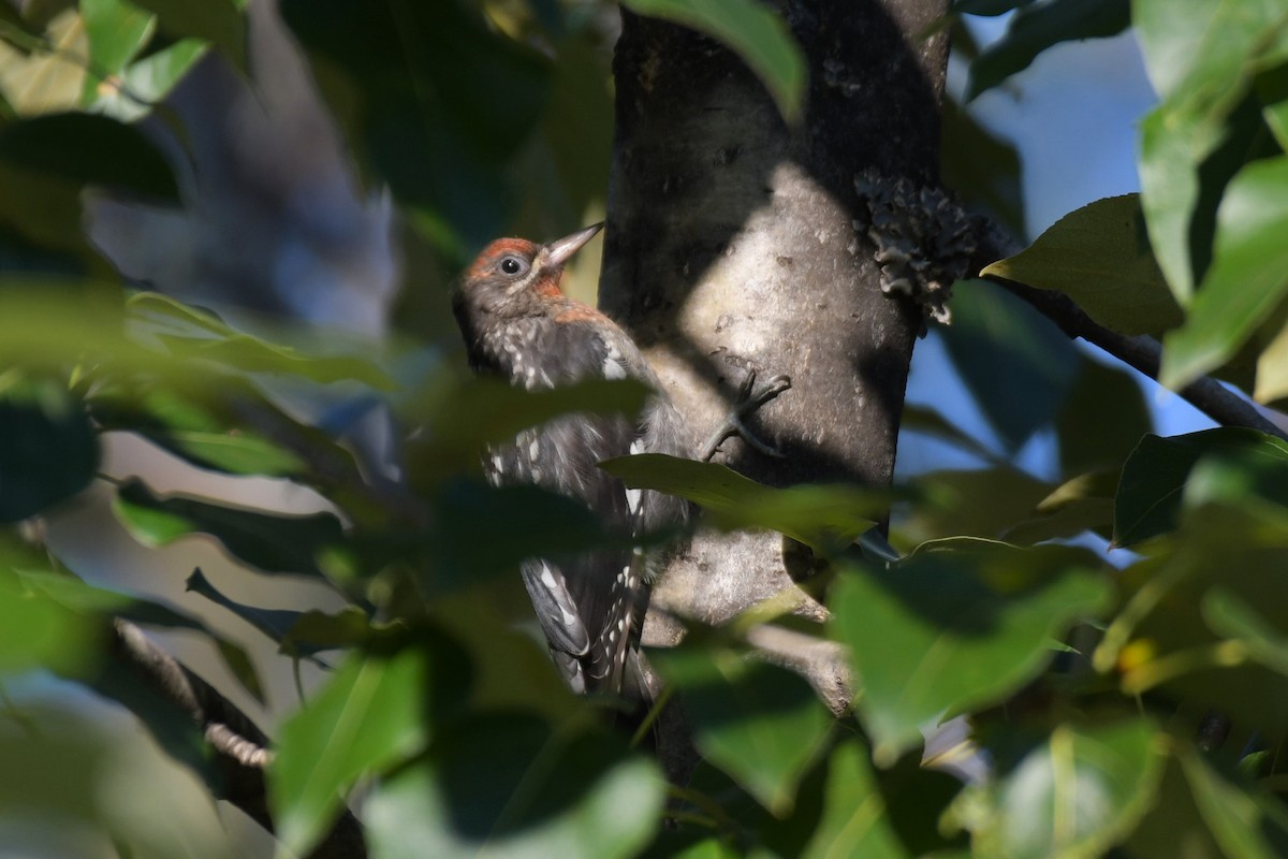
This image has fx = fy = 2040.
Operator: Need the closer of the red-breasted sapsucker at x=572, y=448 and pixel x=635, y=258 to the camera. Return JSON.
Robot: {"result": "pixel x=635, y=258"}
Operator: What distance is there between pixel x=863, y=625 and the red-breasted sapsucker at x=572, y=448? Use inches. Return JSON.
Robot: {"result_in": 16.6}
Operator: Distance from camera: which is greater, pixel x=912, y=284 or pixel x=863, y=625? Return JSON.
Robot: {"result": "pixel x=912, y=284"}
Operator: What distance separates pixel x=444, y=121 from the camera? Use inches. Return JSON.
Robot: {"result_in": 15.6}
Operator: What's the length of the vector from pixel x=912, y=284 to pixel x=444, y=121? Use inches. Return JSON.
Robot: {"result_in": 8.6}
